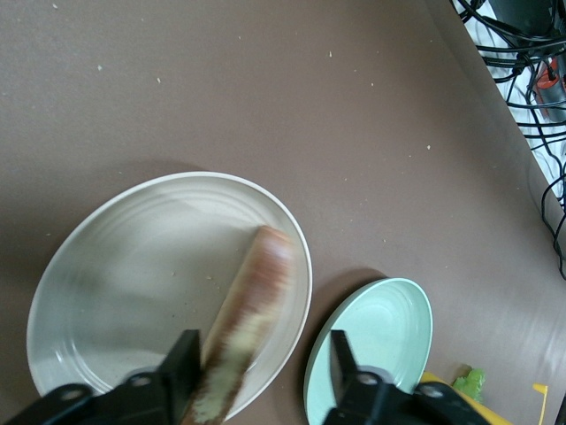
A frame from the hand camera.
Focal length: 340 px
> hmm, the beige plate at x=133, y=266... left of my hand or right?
Left
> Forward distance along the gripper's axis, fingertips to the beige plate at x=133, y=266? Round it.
7 cm
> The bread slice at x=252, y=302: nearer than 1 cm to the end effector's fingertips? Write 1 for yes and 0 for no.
0
